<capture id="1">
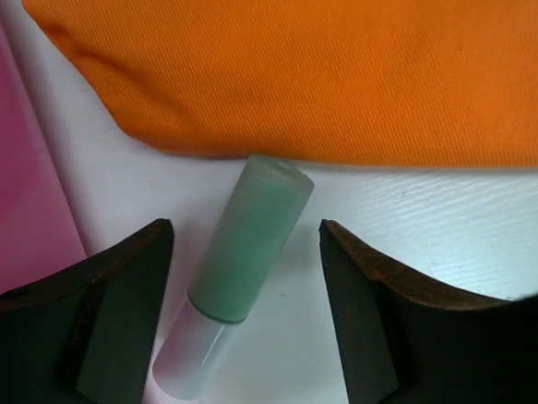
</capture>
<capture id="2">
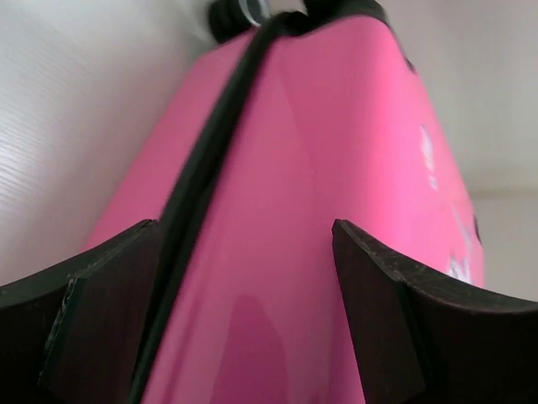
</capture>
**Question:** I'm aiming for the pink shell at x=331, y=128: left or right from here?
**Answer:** Looks like right.

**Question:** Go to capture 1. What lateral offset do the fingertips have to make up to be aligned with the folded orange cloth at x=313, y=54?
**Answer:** Roughly 26 mm right.

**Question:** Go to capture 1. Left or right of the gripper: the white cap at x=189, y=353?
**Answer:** Left for the white cap at x=189, y=353.

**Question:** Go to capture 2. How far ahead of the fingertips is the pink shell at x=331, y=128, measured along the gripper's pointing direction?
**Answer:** 55 mm along the approach axis.

